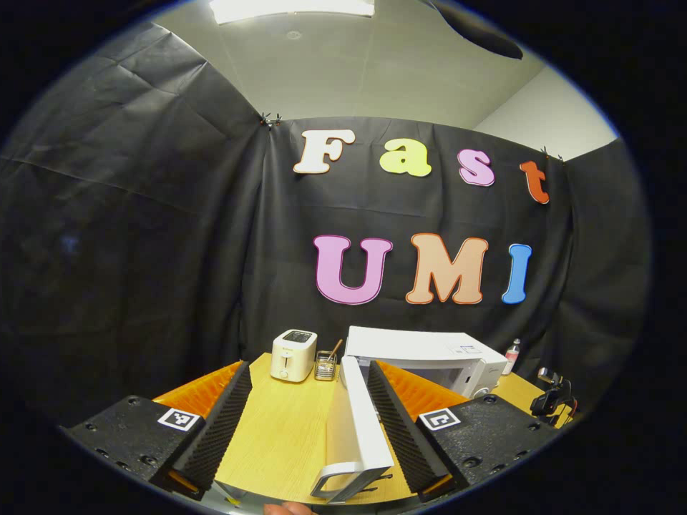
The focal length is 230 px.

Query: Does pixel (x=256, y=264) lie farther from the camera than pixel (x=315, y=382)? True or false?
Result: True.
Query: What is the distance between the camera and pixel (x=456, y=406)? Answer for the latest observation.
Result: Pixel (x=456, y=406) has a depth from the camera of 72 mm.
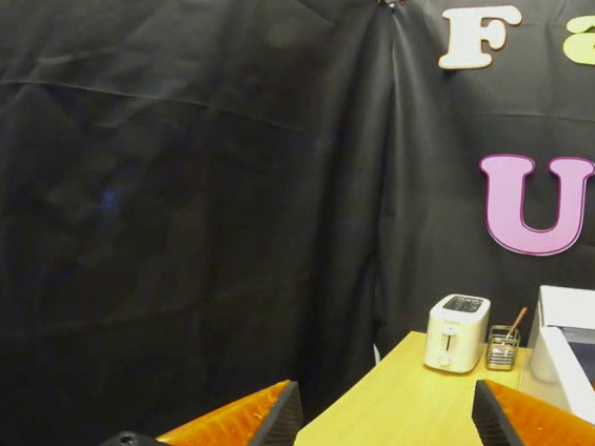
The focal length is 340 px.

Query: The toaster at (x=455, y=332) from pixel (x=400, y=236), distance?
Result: Going straight from the toaster at (x=455, y=332) to pixel (x=400, y=236) covers 389 mm.
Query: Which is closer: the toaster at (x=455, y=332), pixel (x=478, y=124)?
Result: Between the toaster at (x=455, y=332) and pixel (x=478, y=124), the one more in the foreground is the toaster at (x=455, y=332).
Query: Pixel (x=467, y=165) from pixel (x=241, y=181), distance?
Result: The real-world distance between pixel (x=467, y=165) and pixel (x=241, y=181) is approximately 592 mm.
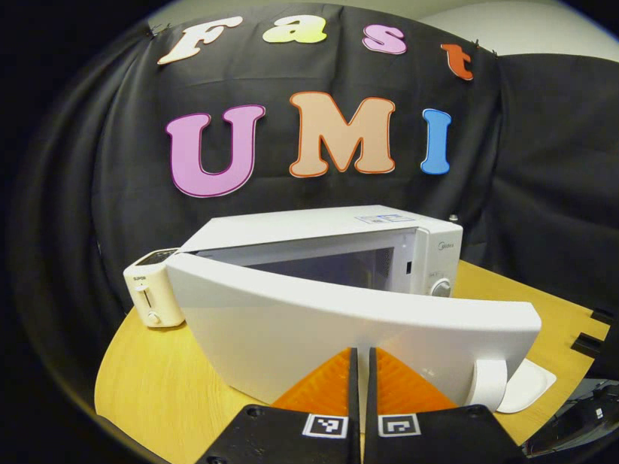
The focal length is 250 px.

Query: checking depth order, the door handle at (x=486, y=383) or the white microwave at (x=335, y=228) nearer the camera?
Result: In the depth comparison of the door handle at (x=486, y=383) and the white microwave at (x=335, y=228), the closer one is the door handle.
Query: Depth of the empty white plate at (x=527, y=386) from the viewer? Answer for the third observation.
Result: Seen from the camera, the empty white plate at (x=527, y=386) lies at a depth of 158 mm.
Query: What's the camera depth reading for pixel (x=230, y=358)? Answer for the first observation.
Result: The photo places pixel (x=230, y=358) at a depth of 781 mm.
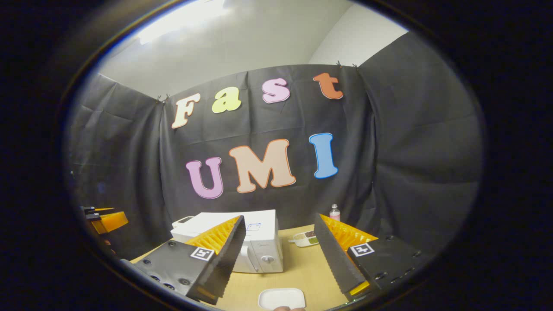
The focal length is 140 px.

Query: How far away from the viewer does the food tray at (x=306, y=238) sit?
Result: The food tray at (x=306, y=238) lies at roughly 640 mm from the camera.
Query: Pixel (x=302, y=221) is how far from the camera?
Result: The photo places pixel (x=302, y=221) at a depth of 835 mm.
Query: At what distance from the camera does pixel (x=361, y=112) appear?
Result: Measured from the camera, pixel (x=361, y=112) is 815 mm away.
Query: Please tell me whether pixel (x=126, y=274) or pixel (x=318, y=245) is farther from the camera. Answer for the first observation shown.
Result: When pixel (x=126, y=274) and pixel (x=318, y=245) are compared by camera distance, the farther is pixel (x=318, y=245).
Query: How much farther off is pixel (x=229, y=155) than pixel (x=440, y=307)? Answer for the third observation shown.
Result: Behind pixel (x=440, y=307), at a greater camera distance, sits pixel (x=229, y=155), by 509 mm.
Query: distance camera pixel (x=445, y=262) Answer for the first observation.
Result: The distance between the lens and pixel (x=445, y=262) is 822 mm.
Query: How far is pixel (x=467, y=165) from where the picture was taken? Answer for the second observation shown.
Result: The depth of pixel (x=467, y=165) is 812 mm.
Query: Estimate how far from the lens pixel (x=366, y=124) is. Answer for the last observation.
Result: Pixel (x=366, y=124) sits 828 mm from the camera.
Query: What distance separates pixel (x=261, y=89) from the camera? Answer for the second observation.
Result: The camera is separated from pixel (x=261, y=89) by 641 mm.
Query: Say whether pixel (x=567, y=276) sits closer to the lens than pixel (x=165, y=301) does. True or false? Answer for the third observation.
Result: False.
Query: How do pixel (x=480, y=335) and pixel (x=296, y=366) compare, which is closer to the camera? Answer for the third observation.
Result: Of pixel (x=480, y=335) and pixel (x=296, y=366), nearest the camera position is pixel (x=480, y=335).
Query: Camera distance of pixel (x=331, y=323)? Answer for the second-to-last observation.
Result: Relative to the camera, pixel (x=331, y=323) sits at a depth of 140 mm.
